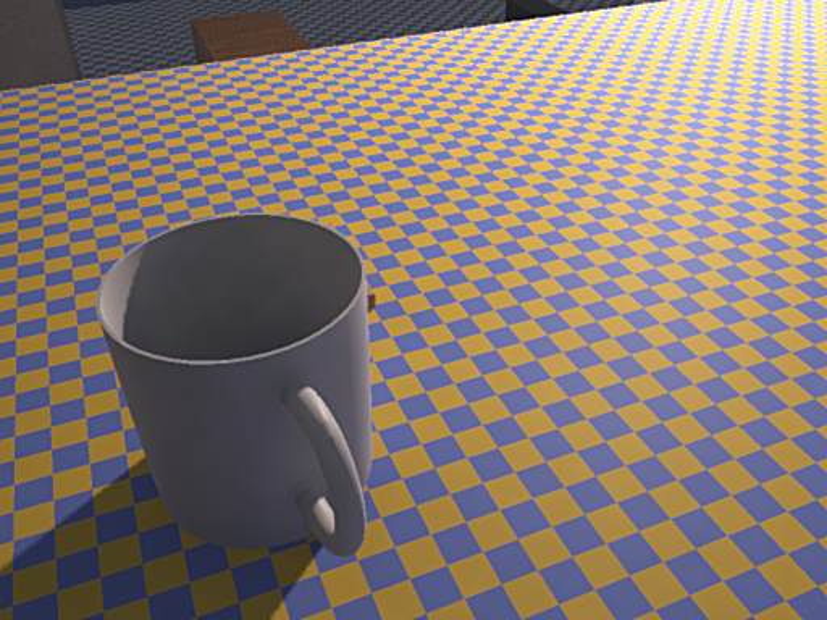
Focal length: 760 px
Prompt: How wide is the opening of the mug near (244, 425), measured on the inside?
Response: 91 mm

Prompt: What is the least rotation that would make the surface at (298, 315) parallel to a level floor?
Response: 89 deg

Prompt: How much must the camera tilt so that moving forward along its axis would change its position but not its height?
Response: 37 deg

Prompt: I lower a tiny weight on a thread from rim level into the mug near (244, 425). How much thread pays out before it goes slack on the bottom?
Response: 92 mm

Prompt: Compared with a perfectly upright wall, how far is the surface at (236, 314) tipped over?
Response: 1 deg

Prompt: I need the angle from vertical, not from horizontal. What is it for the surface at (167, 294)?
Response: 1 deg

